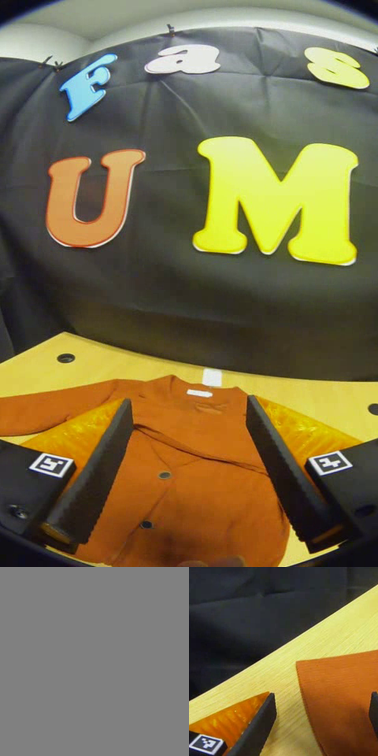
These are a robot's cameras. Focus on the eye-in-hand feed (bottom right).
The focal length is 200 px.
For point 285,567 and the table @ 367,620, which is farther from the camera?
point 285,567
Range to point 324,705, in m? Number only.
0.190
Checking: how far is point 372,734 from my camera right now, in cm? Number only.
15.9
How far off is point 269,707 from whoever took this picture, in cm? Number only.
15.1
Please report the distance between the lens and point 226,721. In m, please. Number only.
0.122
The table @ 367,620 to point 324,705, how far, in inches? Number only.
6.5
